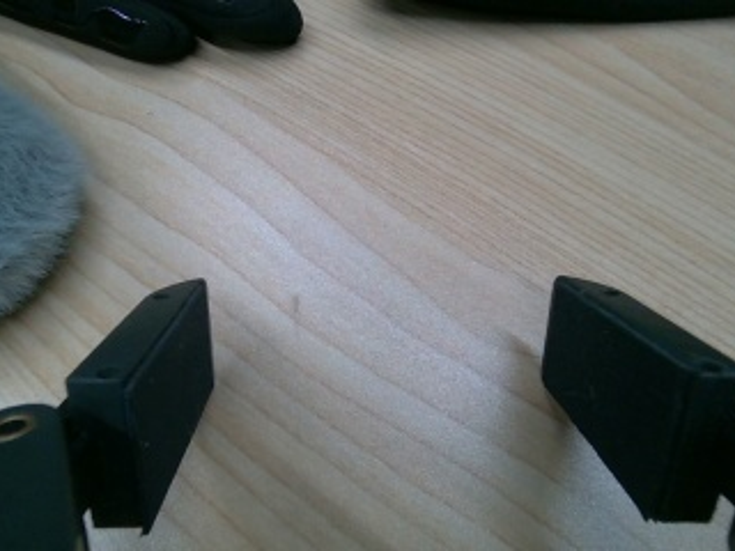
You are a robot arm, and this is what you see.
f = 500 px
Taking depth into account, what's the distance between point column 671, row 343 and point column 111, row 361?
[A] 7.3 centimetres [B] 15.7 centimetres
[A] 7.3 centimetres

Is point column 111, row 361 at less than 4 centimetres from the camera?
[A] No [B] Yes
[A] No

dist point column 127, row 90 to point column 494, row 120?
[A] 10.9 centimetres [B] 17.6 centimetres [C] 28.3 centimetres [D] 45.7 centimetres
[A] 10.9 centimetres

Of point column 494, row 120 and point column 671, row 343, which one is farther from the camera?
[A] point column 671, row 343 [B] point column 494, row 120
[B] point column 494, row 120

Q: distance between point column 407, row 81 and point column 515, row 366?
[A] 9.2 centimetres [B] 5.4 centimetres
[A] 9.2 centimetres

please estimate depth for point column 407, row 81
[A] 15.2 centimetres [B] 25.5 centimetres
[A] 15.2 centimetres

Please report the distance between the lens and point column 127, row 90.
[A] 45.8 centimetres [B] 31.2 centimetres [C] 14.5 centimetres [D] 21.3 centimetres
[C] 14.5 centimetres

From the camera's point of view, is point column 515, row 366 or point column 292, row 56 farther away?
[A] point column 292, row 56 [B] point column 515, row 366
[A] point column 292, row 56

